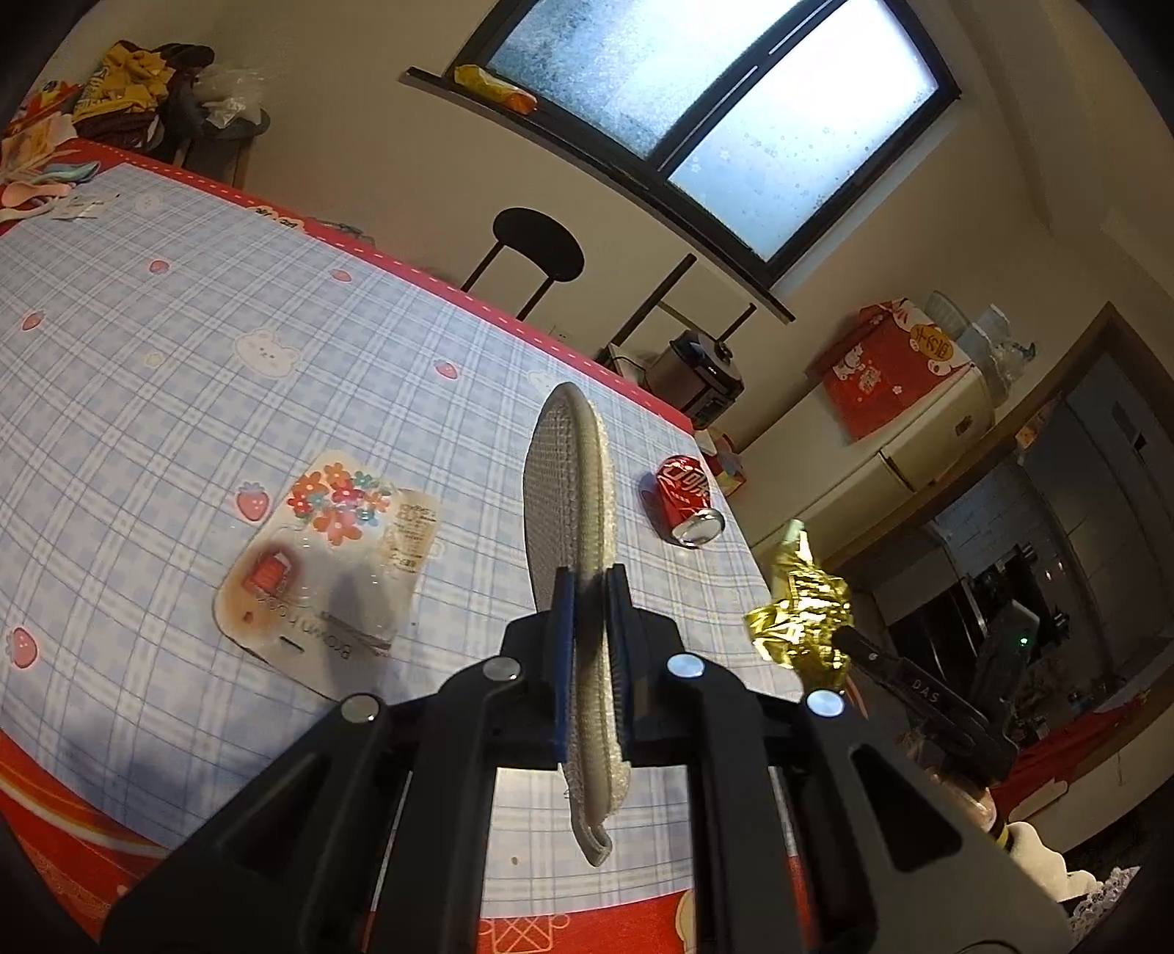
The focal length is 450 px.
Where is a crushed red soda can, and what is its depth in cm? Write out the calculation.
Location: (683, 496)
Edges: (669, 457), (703, 544)
Apparent size = √((703 - 669)² + (544 - 457)²) = 93 px
Physical size ≈ 10.7 cm
Distance from the camera = focal length × physical size / apparent size = 450 × 10.7 / 93 = 51.8 cm
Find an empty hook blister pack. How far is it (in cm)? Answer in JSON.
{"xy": [331, 558], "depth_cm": 25.3}
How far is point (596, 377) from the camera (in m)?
0.64
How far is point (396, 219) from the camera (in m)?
1.09
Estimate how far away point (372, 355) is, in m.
0.39
